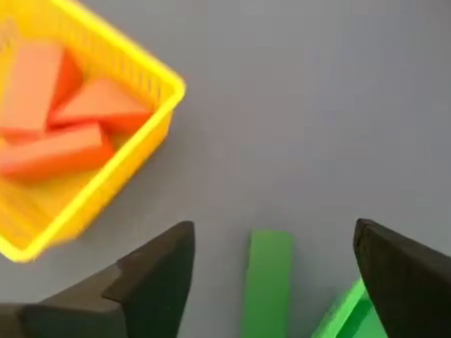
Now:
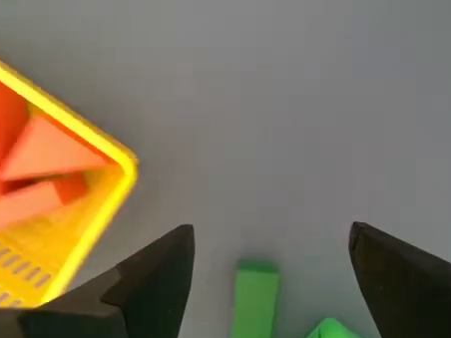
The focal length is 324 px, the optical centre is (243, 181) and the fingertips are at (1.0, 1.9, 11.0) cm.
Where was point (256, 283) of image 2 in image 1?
[270, 248]
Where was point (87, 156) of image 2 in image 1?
[136, 107]
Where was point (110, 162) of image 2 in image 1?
[154, 110]
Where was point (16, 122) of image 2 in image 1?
[73, 84]
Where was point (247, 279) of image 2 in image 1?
[261, 243]
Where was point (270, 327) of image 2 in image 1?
[287, 291]
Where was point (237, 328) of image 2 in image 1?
[252, 292]
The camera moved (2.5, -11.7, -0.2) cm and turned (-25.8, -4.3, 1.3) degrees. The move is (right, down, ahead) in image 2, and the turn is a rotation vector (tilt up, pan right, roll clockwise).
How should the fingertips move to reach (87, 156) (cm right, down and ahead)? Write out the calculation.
In image 1: (136, 107)
Lens distortion: small
With the camera's turn undone = (136, 107) rotated by (25.8, 4.3, -1.3) degrees = (137, -70)
Parallax in y = -70 - 156 = -226 px
Pixels from centre = -70 - 181 = -251 px
Depth = (focal length * move down - pixels from centre * move ahead) / parallax = (324 * (-11.7) - (-251) * (-0.2)) / (-226) = (-3790.8 - 50.2) / (-226) = -3841 / (-226) = 17.0 cm
Right of the camera = (x - centre x) * depth / focal length = (87 - 243) * 17.0 / 324 = -8.2 cm
Down from the camera = (y - centre y) * depth / focal length = (156 - 181) * 17.0 / 324 = -1.3 cm
Offset = (right, down, depth) - fingertips = (-8.2, -1.3, 17.0) - (1.0, 1.9, 11.0) = (-9.2, -3.2, 6.0) cm
Would the fingertips close on that exact spot? no
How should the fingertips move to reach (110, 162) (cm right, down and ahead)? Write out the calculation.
In image 1: (154, 110)
Lens distortion: small
With the camera's turn undone = (154, 110) rotated by (25.8, 4.3, -1.3) degrees = (158, -67)
Parallax in y = -67 - 162 = -229 px
Pixels from centre = -67 - 181 = -248 px
Depth = (focal length * move down - pixels from centre * move ahead) / parallax = (324 * (-11.7) - (-248) * (-0.2)) / (-229) = (-3790.8 - 49.6) / (-229) = -3840.4 / (-229) = 16.8 cm
Right of the camera = (x - centre x) * depth / focal length = (110 - 243) * 16.8 / 324 = -6.9 cm
Down from the camera = (y - centre y) * depth / focal length = (162 - 181) * 16.8 / 324 = -1.0 cm
Offset = (right, down, depth) - fingertips = (-6.9, -1.0, 16.8) - (1.0, 1.9, 11.0) = (-7.9, -2.9, 5.8) cm
Would the fingertips close on that exact spot? no
